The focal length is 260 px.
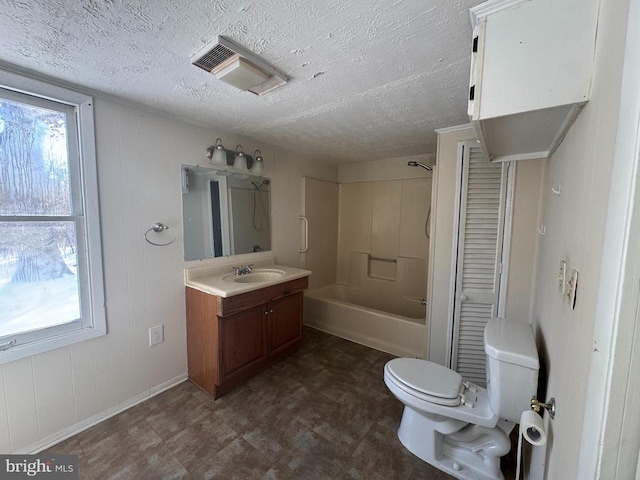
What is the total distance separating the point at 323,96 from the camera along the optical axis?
1.58m

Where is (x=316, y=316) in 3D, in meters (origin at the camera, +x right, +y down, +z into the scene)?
(-0.04, 0.93, 3.16)

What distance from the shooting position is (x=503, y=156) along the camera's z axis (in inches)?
55.0

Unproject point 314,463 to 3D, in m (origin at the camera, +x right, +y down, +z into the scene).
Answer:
(-0.03, 1.23, 1.42)

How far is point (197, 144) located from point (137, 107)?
44 centimetres

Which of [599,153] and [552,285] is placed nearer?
[599,153]

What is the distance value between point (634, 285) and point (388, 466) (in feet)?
5.01

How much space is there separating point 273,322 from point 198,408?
78 centimetres

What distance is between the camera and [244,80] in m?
1.30

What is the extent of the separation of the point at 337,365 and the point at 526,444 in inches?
52.9

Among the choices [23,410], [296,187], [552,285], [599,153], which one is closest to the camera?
[599,153]

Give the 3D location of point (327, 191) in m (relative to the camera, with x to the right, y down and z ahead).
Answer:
(0.10, -0.66, 3.52)

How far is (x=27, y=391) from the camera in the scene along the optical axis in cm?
143

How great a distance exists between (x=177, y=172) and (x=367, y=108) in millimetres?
1490

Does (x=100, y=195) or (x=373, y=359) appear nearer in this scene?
(x=100, y=195)

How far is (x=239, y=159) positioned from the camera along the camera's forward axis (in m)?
2.32

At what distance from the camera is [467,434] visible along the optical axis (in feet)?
4.79

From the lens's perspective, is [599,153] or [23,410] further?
[23,410]

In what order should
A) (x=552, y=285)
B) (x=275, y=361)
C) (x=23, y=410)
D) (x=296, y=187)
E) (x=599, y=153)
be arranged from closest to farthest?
(x=599, y=153)
(x=552, y=285)
(x=23, y=410)
(x=275, y=361)
(x=296, y=187)

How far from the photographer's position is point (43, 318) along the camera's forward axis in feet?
4.92

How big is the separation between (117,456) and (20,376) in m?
0.68

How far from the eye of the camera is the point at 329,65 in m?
1.25

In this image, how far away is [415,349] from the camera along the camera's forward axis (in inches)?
97.0
